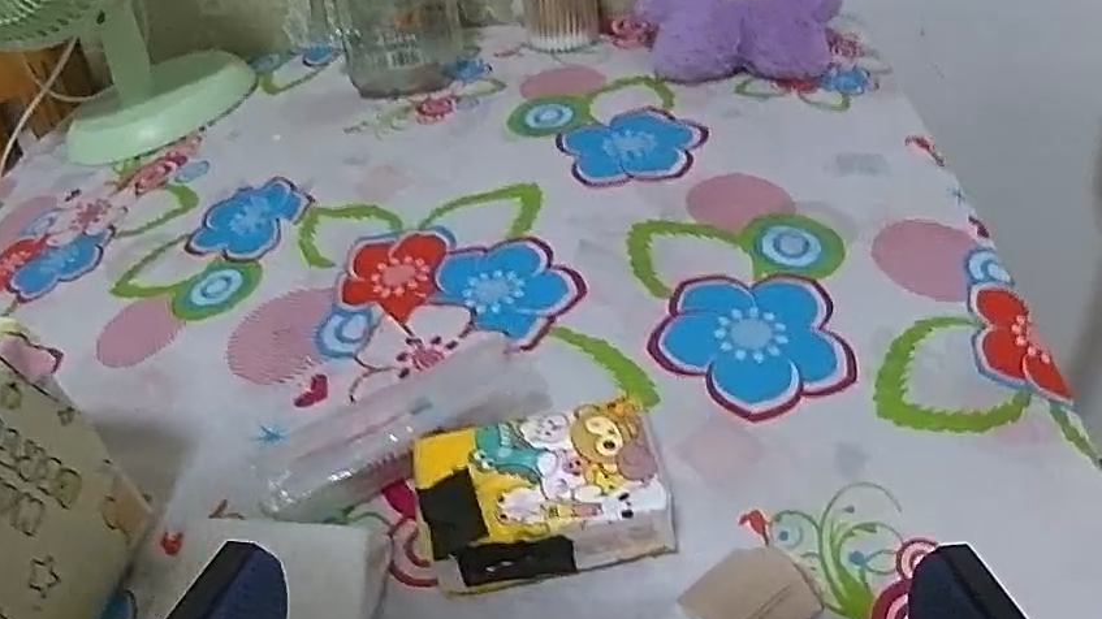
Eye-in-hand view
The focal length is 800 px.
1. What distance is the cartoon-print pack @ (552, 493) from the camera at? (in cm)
Close to 23.6 cm.
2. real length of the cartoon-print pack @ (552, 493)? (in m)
My estimate is 0.072 m.
